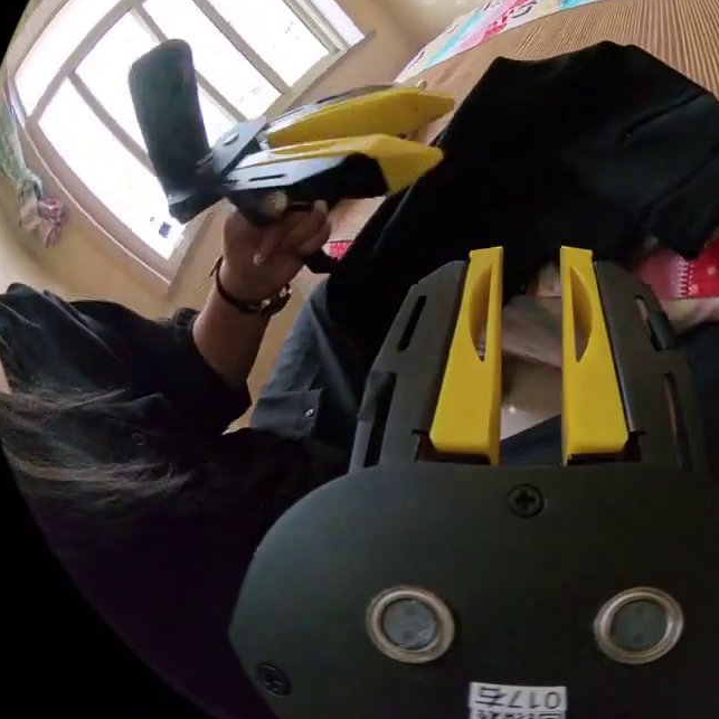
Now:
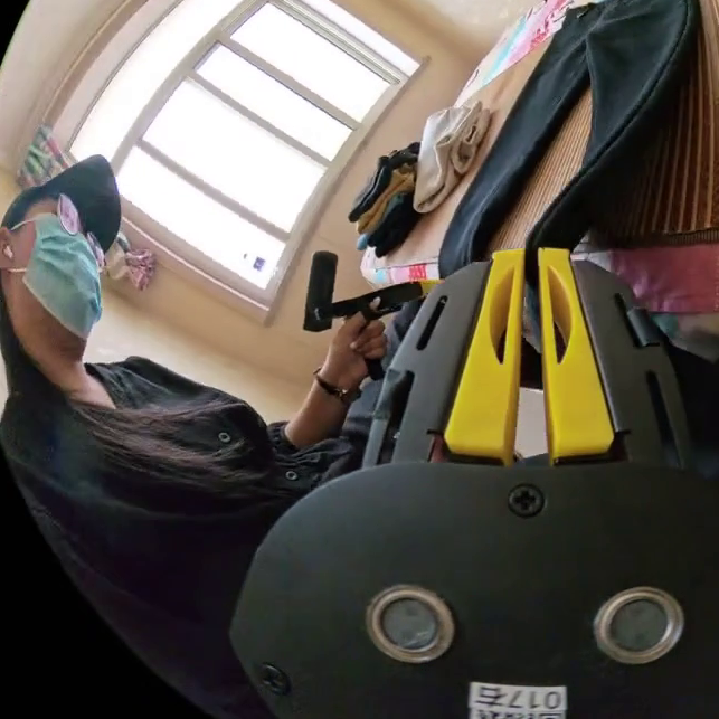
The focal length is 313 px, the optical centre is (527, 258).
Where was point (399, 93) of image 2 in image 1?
[336, 63]
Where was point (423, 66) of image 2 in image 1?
[366, 39]
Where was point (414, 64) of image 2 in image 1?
[358, 35]
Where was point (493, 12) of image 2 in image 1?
out of view
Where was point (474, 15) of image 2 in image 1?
out of view
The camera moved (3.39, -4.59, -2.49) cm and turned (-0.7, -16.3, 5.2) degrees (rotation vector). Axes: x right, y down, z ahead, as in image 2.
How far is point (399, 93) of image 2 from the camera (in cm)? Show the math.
Match in image 1: (336, 63)
Lens distortion: too large to triangulate
Estimated depth ≈ 168.3 cm
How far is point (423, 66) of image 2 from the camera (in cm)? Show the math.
Match in image 1: (366, 39)
Lens distortion: too large to triangulate
Estimated depth ≈ 171.9 cm
